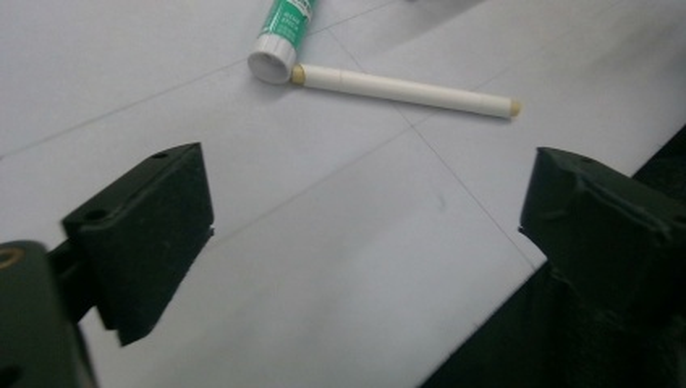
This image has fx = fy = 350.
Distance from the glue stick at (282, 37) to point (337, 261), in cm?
I get 12.6 cm.

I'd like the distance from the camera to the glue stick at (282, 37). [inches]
7.7 in, roughly.

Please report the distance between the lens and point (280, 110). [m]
Approximately 0.204 m.

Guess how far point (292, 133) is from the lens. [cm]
Looks like 20.0 cm.

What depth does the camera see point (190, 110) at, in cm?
I'd say 19.4 cm.

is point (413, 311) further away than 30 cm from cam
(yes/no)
No.

